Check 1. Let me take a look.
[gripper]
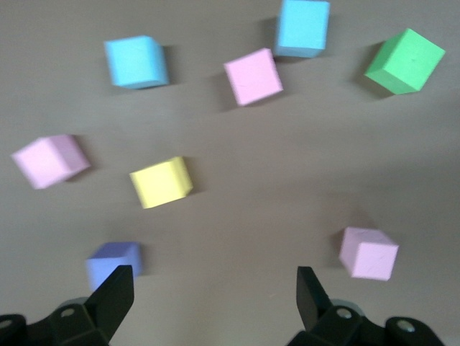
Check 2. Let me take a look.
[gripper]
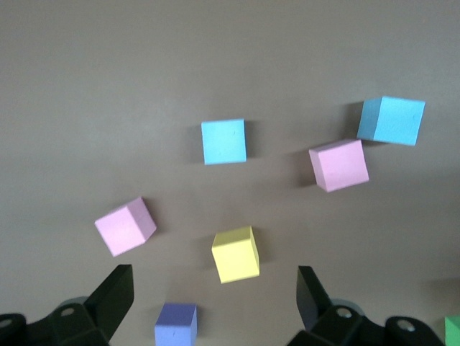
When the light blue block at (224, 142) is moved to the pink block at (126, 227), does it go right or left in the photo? left
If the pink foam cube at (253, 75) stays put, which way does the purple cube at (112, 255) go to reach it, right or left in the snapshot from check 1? right
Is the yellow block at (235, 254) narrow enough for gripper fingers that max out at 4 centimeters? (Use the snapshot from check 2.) no
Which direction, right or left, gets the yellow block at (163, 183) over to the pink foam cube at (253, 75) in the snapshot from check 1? right
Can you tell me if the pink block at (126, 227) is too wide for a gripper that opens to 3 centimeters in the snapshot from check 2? yes
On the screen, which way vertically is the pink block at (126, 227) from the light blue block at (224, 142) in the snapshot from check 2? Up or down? down
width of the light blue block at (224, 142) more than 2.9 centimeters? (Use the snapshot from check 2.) yes
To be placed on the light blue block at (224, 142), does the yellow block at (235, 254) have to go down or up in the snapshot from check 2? up
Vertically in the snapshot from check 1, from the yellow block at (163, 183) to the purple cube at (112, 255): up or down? down
